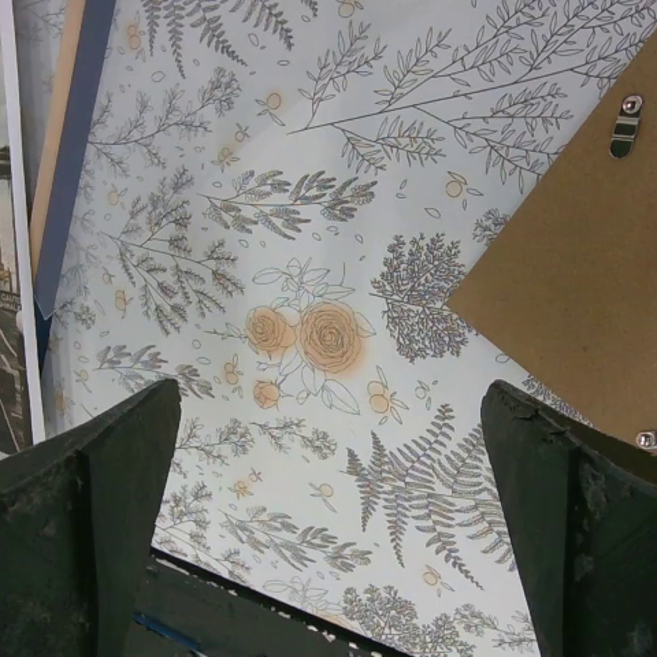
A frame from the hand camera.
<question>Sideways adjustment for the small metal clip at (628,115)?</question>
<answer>0.116 m right.</answer>
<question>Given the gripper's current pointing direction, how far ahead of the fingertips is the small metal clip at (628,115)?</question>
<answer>~0.110 m.</answer>
